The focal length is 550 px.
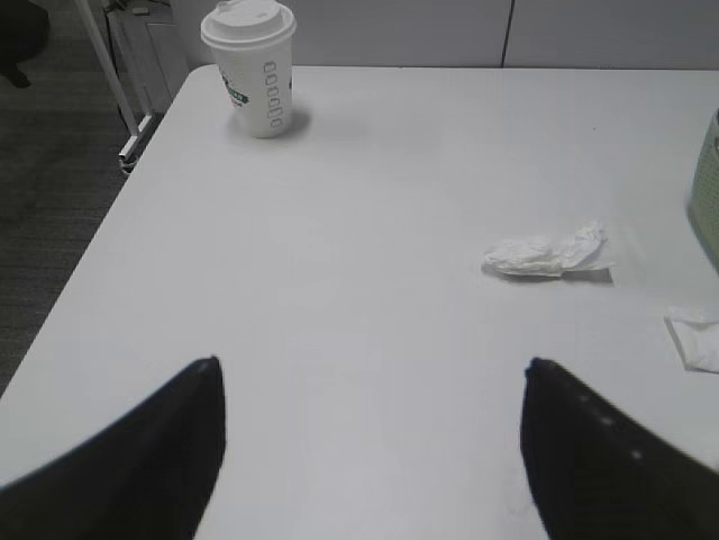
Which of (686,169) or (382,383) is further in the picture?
(686,169)

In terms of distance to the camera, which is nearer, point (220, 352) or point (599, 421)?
point (599, 421)

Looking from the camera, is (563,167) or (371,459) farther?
(563,167)

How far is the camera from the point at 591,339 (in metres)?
0.411

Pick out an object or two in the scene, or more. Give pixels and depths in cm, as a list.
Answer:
- white paper cup (253, 66): 51.6 cm

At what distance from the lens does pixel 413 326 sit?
1.383 ft

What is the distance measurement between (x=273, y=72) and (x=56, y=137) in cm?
152.2

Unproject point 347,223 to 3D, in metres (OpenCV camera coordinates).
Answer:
(-0.014, -0.028, 0.500)

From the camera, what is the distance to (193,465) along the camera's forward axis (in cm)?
10.2

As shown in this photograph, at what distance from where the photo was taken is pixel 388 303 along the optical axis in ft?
1.434

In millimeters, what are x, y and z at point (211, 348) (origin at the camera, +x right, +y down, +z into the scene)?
(-113, 70, 412)

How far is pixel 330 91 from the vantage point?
2.135 ft

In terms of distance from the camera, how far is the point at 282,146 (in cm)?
58.0

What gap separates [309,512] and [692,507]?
30.1cm

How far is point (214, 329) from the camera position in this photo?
42.3cm

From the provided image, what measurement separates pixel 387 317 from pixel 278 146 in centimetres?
24.8

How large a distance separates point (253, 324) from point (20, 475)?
0.173 meters

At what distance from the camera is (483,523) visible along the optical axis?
12.83 inches
